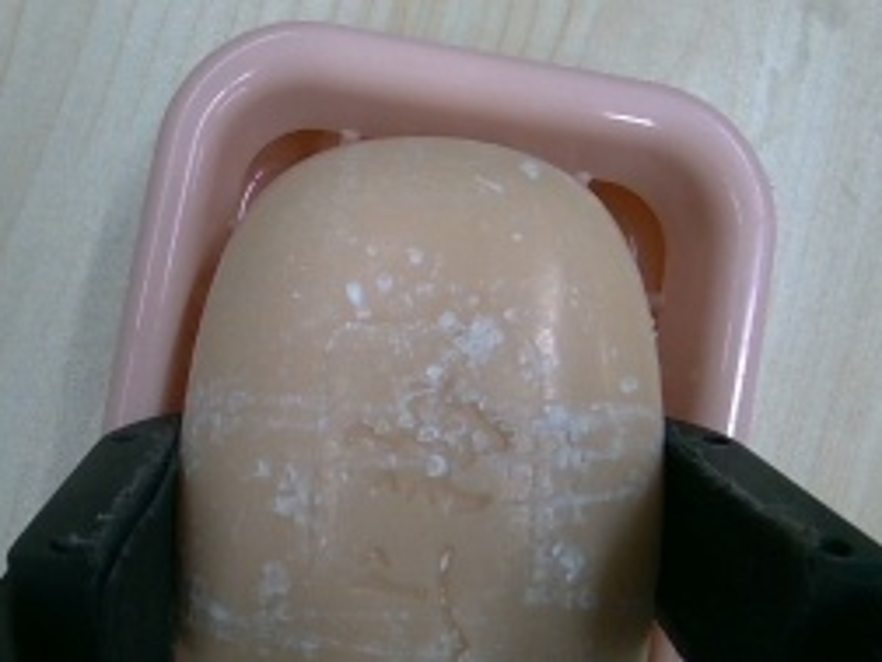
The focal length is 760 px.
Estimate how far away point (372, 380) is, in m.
0.075
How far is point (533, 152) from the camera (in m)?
0.111
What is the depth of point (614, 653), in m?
0.079
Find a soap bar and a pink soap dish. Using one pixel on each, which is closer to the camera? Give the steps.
Soap bar: at (421, 502), depth ≈ 7.5 cm
Pink soap dish: at (309, 85), depth ≈ 10.5 cm
Depths: 7.5 < 10.5
Closer to the camera: soap bar
